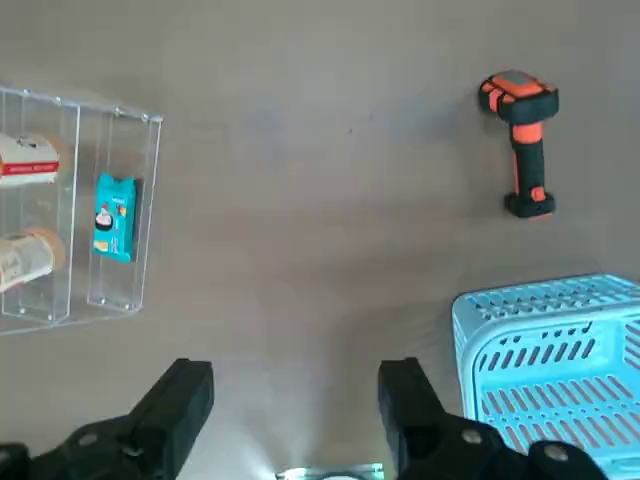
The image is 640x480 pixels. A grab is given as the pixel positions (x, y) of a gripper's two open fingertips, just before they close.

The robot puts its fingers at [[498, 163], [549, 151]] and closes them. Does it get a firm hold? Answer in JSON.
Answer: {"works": true}

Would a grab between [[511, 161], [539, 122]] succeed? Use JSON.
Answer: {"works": false, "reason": "finger_hits_object"}

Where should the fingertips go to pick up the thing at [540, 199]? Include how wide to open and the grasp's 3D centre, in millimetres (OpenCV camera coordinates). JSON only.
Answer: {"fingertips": [[504, 151], [543, 138]], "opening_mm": 51, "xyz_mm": [264, -130, 505]}

